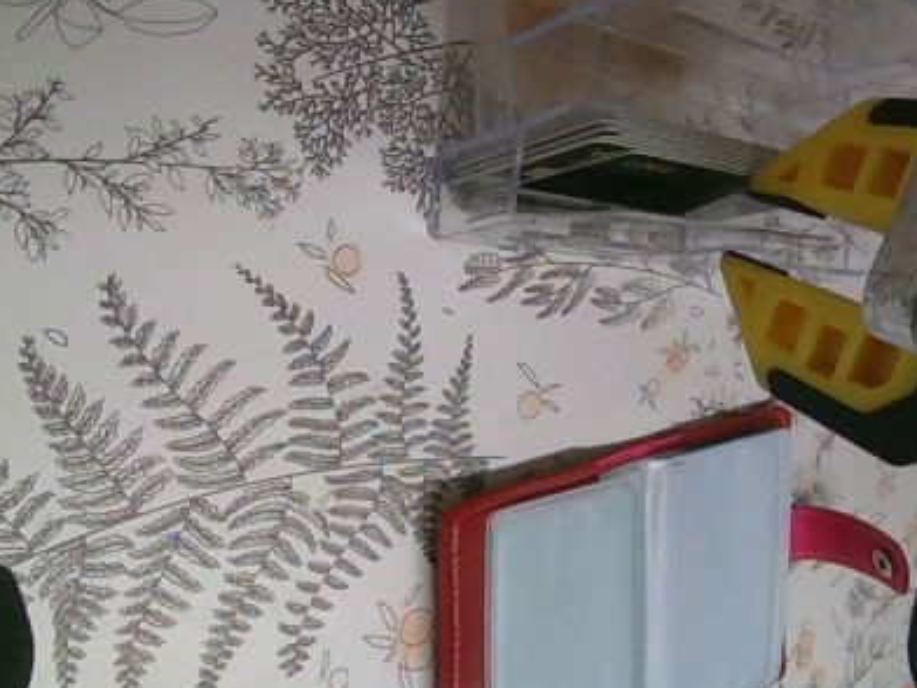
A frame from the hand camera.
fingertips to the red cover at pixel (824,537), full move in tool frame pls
13.6 cm right, then 16.4 cm down, then 19.0 cm forward.
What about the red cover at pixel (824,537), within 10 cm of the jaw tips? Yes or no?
No.
